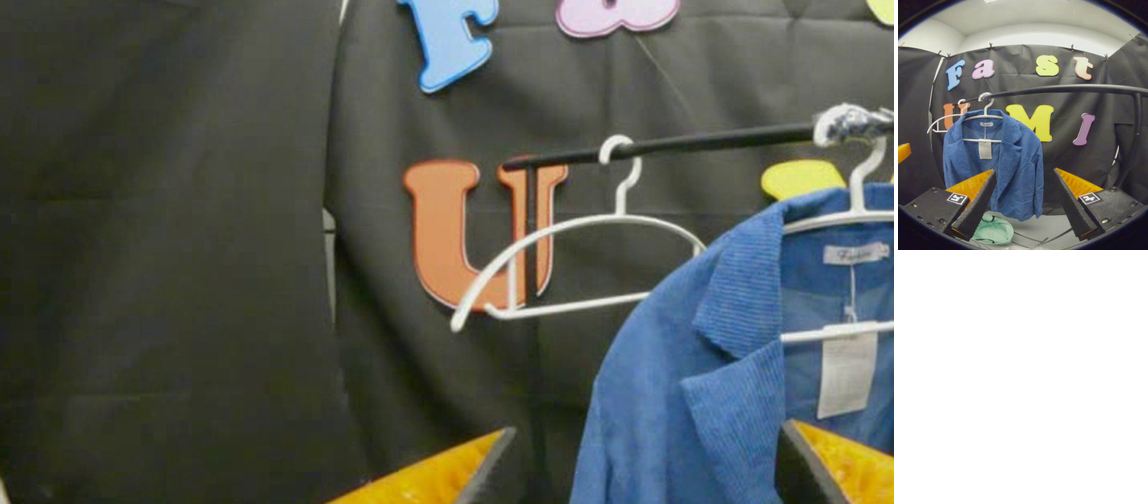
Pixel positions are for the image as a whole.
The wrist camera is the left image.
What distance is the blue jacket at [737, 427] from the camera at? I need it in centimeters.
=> Around 26.9 cm.
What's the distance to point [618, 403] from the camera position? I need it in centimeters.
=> Around 33.9 cm.
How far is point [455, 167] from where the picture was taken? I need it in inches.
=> Around 34.8 in.
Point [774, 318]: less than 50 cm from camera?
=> Yes.
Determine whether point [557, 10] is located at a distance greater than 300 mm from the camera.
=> Yes.
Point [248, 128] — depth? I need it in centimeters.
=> Around 83.6 cm.
